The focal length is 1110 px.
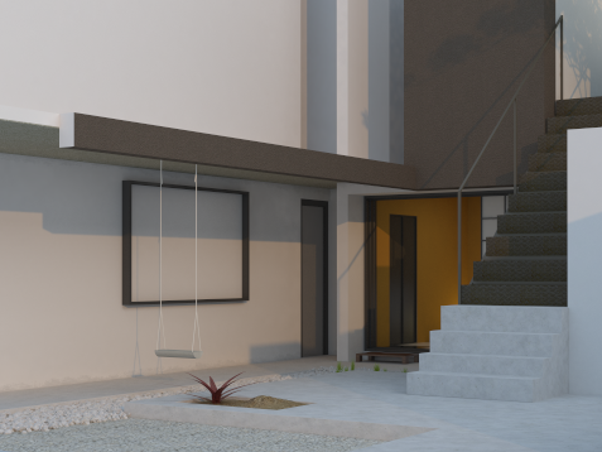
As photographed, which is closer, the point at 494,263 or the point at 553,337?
the point at 553,337

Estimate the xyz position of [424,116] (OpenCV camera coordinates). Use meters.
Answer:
(1.41, -1.24, 12.65)

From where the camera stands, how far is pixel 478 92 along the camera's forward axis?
12256 millimetres

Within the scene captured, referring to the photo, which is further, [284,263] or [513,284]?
[284,263]

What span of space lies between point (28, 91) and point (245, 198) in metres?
3.24

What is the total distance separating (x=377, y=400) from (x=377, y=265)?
210 inches

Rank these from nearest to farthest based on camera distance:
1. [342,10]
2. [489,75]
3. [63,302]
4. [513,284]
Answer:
[513,284], [63,302], [489,75], [342,10]

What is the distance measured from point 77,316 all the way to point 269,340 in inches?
122

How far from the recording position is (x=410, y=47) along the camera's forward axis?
12.8m

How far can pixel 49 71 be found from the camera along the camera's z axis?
11.0 metres

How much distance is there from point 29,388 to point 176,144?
2.92 metres

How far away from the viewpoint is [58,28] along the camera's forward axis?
436 inches

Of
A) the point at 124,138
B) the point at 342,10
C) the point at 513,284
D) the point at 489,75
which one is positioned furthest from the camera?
the point at 342,10

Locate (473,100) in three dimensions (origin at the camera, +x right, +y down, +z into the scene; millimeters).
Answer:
(1917, -1393, 12290)

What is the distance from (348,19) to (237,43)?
144 centimetres

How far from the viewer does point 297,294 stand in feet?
46.3

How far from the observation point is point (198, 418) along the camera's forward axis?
8.51 meters

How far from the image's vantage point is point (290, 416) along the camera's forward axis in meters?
8.01

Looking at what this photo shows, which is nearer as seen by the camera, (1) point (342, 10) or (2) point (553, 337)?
(2) point (553, 337)

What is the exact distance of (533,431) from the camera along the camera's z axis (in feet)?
23.3

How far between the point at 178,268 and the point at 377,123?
11.4 ft

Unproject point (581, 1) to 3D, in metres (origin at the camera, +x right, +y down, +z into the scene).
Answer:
(3.22, -2.58, 12.70)

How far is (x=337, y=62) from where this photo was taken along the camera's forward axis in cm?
1377
